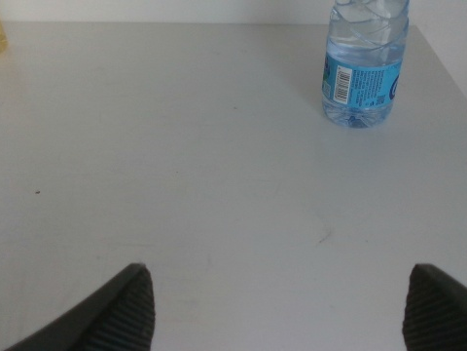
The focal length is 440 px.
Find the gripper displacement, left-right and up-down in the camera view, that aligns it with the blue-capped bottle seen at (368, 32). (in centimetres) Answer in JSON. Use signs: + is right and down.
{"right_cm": 7.8, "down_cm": -5.5}
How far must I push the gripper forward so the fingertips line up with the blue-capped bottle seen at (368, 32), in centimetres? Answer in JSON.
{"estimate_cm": 26.1}
